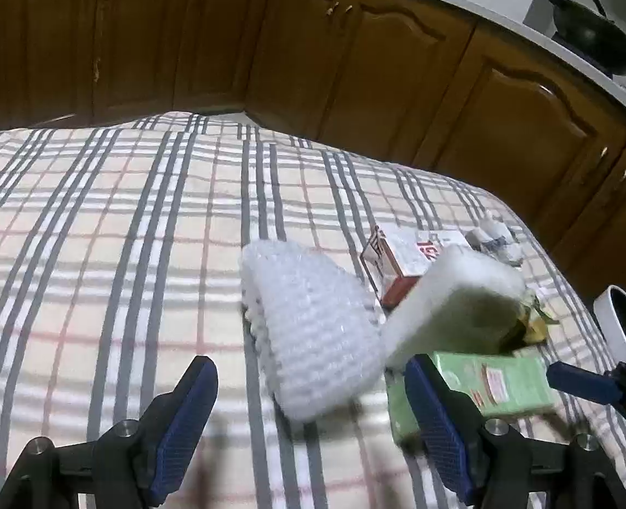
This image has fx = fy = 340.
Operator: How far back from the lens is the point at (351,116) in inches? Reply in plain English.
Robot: The z-distance from the camera to the point at (351,116) is 41.7 inches.
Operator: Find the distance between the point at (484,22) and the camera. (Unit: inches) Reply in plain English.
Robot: The point at (484,22) lies at roughly 24.1 inches from the camera.
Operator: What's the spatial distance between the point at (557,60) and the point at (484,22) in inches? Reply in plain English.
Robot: Taking depth into account, the point at (557,60) and the point at (484,22) are 8.2 inches apart.
